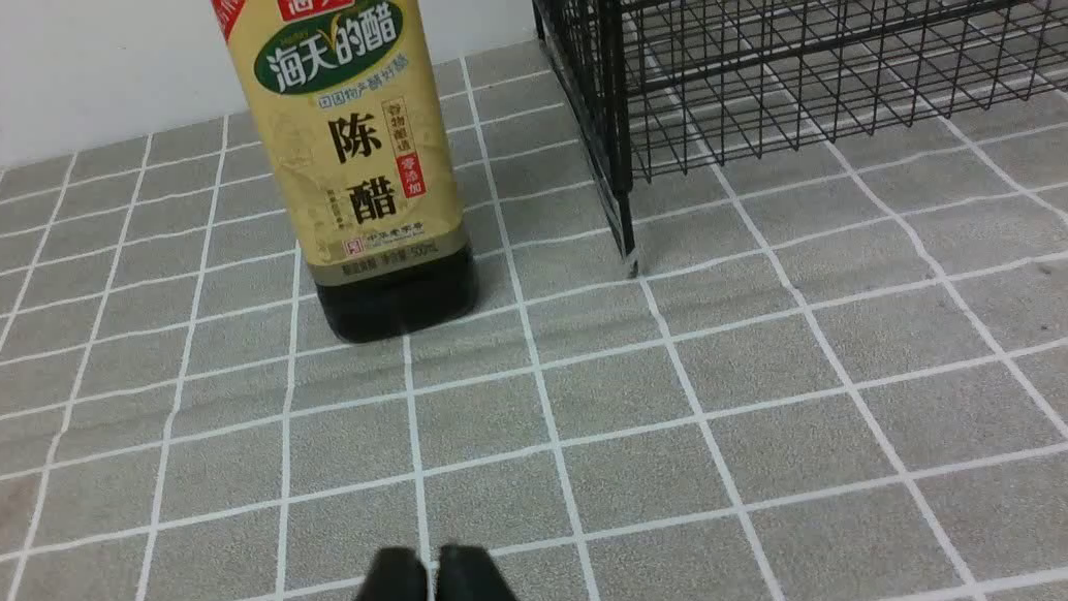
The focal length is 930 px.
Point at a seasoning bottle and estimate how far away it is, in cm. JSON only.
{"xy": [366, 176], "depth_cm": 33.5}
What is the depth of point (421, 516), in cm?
30.4
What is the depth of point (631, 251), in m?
0.368
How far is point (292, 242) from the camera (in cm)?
44.5
